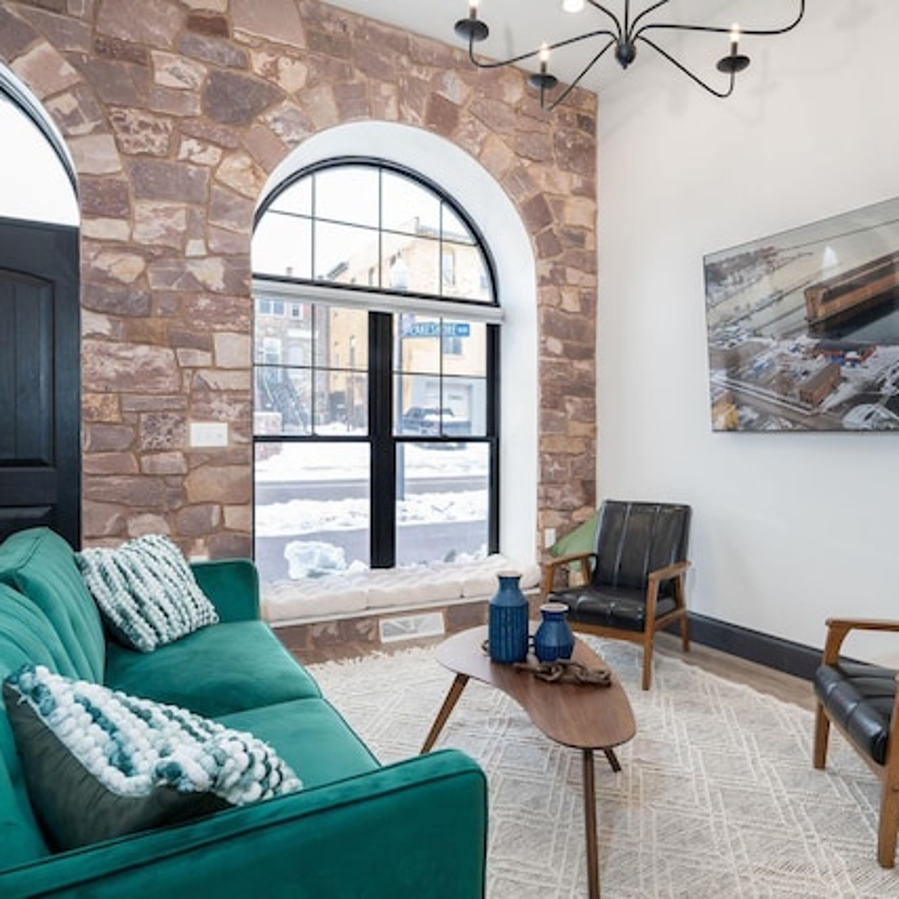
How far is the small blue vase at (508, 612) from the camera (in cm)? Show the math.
Edges: (510, 570), (507, 665)
True size ≈ 31.8 cm
Size in pixels = sqrt((510 - 507)^2 + (665 - 570)^2) = 95 px
Focal length ≈ 700 px
Depth = focal length * true size / size in pixels = 700 * 31.8 / 95 = 234.3 cm
